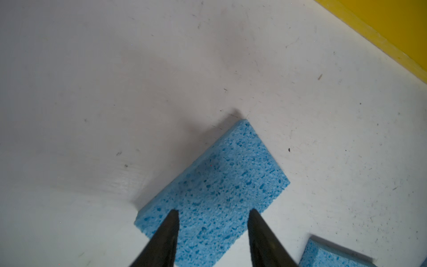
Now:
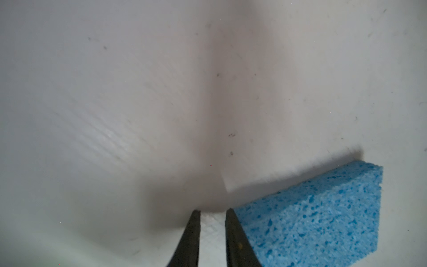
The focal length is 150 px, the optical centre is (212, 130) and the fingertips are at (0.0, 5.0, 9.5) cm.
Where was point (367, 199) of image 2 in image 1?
[247, 149]
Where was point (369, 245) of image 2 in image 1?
[278, 183]
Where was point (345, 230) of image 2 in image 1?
[242, 182]
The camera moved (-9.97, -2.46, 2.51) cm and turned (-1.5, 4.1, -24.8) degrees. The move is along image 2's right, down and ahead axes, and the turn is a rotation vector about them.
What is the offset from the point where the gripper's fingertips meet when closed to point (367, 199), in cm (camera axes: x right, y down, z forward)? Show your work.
Same point in image 1: (247, 149)
Lens distortion: small
Without the rotation = (247, 149) rotated by (1.5, -4.1, 24.8) degrees = (226, 155)
Shift in x = 226 - 367 = -141 px
Pixels from centre = 226 - 212 = 14 px
Depth = (focal length * move right - pixels from centre * move ahead) / shift = (150 * (-9.97) - 14 * 2.51) / (-141) = (-1495.5 - 35.14) / (-141) = -1530.64 / (-141) = 10.9 cm
Right of the camera ≈ 11.3 cm
Down from the camera ≈ 4.7 cm
From the fingertips = (right, down, depth) - fingertips = (11.3, 4.7, 10.9) - (0.0, 5.0, 9.5) = (11.3, -0.3, 1.4) cm
Between the fingers? no
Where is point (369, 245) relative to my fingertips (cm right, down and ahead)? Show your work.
Same point in image 1: (278, 183)
Lens distortion: small
Without the rotation = (278, 183) rotated by (1.5, -4.1, 24.8) degrees = (239, 197)
Shift in x = 239 - 369 = -130 px
Pixels from centre = 239 - 212 = 27 px
Depth = (focal length * move right - pixels from centre * move ahead) / shift = (150 * (-9.97) - 27 * 2.51) / (-130) = (-1495.5 - 67.77) / (-130) = -1563.27 / (-130) = 12.0 cm
Right of the camera ≈ 12.6 cm
Down from the camera ≈ 8.6 cm
From the fingertips = (right, down, depth) - fingertips = (12.6, 8.6, 12.0) - (0.0, 5.0, 9.5) = (12.6, 3.6, 2.5) cm
Between the fingers? no
